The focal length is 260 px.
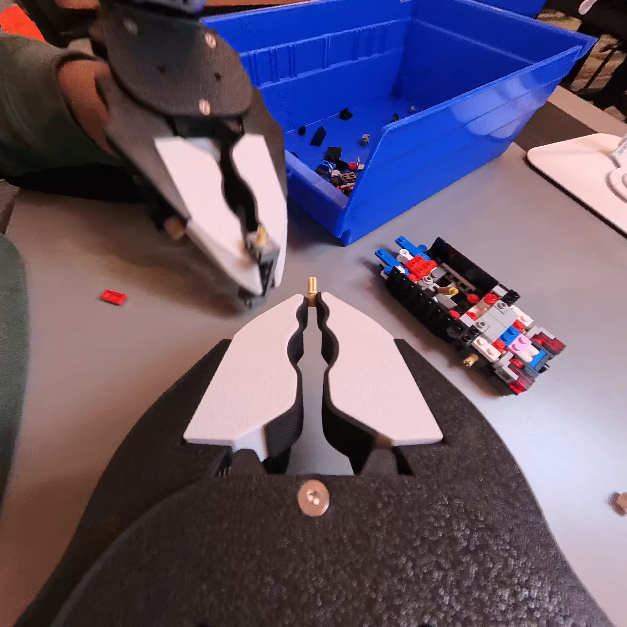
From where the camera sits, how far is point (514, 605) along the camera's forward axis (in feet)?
0.12

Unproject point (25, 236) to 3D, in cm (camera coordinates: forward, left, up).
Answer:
(22.4, 24.6, 6.6)

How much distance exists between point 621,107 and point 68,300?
301.9cm

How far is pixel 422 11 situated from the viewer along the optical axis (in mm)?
317

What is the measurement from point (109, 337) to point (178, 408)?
0.503ft

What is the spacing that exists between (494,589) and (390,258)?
0.20 m

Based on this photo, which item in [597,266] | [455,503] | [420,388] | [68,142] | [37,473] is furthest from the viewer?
[597,266]

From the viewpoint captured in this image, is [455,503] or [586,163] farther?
[586,163]

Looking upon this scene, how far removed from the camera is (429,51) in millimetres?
331

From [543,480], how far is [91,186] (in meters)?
0.41

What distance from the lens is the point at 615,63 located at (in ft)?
7.15

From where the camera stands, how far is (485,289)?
7.76 inches

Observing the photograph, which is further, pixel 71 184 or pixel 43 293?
pixel 71 184

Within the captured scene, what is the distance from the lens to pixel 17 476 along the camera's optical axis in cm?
14.0

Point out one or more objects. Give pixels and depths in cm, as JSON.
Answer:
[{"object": "grey tabletop", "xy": [508, 217], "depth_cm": 26.4}, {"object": "small tan peg", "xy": [312, 286], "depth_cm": 13.9}]

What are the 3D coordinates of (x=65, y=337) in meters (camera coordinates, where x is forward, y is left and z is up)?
(0.181, 0.170, -0.016)

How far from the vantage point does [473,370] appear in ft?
0.60

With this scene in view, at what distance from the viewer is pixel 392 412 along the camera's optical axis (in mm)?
70
